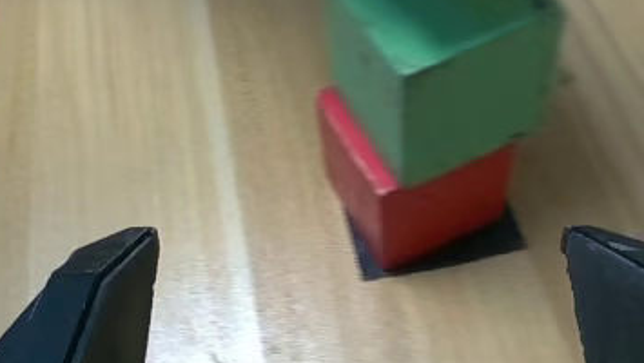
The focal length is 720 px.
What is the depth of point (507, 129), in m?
0.17
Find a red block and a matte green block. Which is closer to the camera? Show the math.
Red block: pixel (416, 193), depth ≈ 18.2 cm
Matte green block: pixel (447, 48), depth ≈ 14.9 cm
Comparison: 14.9 < 18.2
Closer: matte green block
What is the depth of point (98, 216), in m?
0.23
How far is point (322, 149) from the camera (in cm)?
21.2
